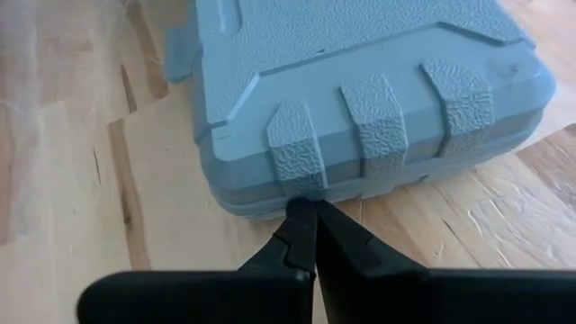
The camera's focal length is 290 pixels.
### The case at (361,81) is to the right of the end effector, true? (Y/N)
Y.

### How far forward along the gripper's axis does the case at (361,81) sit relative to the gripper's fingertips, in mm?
Still 7 millimeters.

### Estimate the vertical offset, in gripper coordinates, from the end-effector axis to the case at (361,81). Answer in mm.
You'd move 47 millimeters up.

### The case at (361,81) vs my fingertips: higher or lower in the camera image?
The case at (361,81) is higher in the camera image.

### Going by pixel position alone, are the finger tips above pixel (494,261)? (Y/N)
Y.

